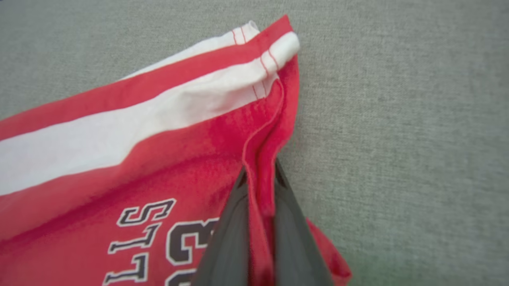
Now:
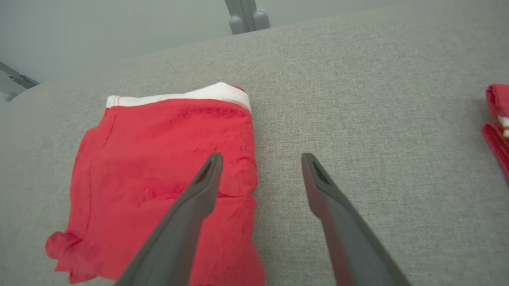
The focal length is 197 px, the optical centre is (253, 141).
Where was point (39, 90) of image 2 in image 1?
out of view
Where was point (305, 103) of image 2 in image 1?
[399, 149]
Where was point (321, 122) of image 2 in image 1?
[429, 206]
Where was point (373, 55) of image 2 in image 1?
out of view
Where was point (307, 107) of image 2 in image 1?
[403, 159]
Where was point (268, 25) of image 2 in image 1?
out of view
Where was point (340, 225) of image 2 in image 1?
on the gripper
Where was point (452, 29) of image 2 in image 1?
out of view
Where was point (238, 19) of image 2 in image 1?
out of view
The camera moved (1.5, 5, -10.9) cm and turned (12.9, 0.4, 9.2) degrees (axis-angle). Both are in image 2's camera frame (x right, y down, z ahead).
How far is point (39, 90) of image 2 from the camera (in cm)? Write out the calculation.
Same point in image 1: out of view, so can't triangulate
Depth ≈ 37.2 cm
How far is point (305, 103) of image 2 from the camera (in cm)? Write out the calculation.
Same point in image 1: (399, 149)
Lens distortion: small
With the camera's turn undone = (399, 149) rotated by (-12.9, -0.4, -9.2) degrees = (403, 170)
Shift in x = 403 - 305 = 98 px
Pixels from centre = 403 - 253 = 150 px
Depth = (focal length × move right - pixels from centre × move ahead) / shift = (197 × 1.5 - 150 × (-10.9)) / 98 = (295.5 - (-1635)) / 98 = 1930.5 / 98 = 19.7 cm
